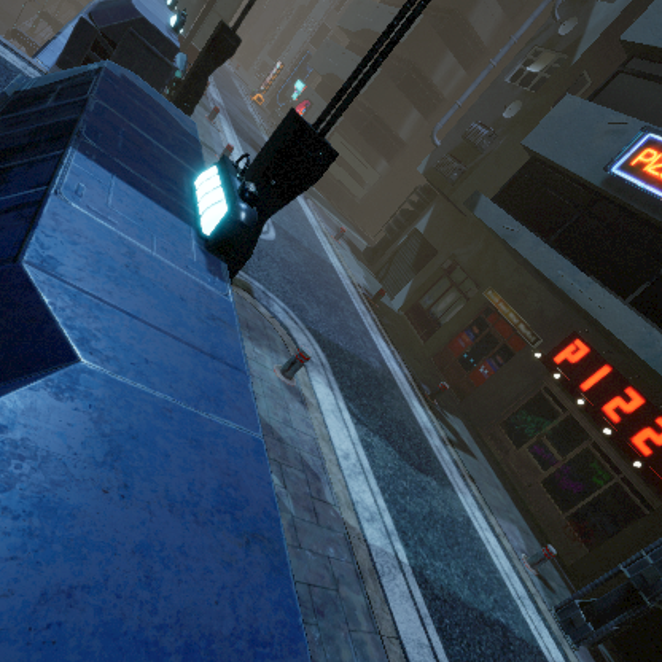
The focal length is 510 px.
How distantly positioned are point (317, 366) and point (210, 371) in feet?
22.7

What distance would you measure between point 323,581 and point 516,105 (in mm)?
16735

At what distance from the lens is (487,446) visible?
44.3ft

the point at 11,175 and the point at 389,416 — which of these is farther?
the point at 389,416

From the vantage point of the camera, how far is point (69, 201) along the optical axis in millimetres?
2949

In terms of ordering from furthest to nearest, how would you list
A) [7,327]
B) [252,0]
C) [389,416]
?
[252,0] → [389,416] → [7,327]

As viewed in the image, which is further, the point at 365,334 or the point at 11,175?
the point at 365,334

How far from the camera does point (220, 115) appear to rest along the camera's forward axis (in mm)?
24234

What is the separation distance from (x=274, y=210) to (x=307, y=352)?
2449 mm

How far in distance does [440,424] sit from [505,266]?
6.53m

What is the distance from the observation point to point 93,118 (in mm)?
4328

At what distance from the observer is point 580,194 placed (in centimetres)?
1203

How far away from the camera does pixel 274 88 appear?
53.2m

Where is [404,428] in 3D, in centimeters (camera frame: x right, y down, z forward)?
(154, 207, 1031)

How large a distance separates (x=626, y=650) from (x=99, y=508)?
1146 centimetres

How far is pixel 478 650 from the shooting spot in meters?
6.00

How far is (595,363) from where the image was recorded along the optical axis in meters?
12.2

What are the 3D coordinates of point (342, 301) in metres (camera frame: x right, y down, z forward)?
(0.36, -0.73, 14.65)

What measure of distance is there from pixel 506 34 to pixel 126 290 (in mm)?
31795

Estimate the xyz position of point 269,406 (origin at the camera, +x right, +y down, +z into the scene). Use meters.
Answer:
(-0.85, 1.10, 7.08)

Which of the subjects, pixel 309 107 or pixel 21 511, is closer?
pixel 21 511

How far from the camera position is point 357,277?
731 inches

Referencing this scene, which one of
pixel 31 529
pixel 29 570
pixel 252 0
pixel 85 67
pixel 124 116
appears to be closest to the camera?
pixel 29 570
